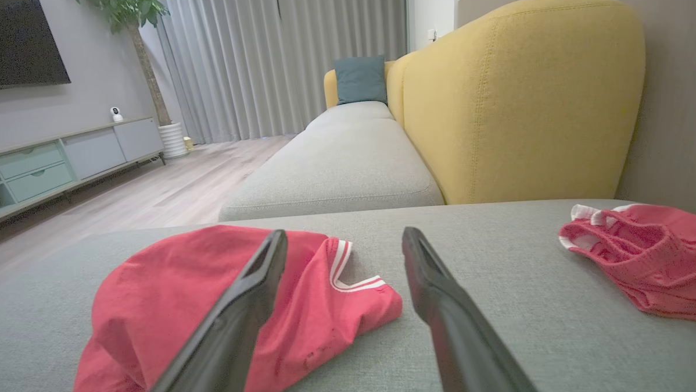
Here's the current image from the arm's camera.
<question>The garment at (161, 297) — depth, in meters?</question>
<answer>0.194 m.</answer>
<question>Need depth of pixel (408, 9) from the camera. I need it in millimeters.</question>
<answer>3124 mm.</answer>
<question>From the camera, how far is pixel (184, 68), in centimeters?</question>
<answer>367.8 cm.</answer>
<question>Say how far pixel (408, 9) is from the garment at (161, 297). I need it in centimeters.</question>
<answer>365.0 cm.</answer>
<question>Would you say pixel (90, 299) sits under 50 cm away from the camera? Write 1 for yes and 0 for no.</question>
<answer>1</answer>
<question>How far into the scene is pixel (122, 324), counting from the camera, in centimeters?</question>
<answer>17.1 cm.</answer>
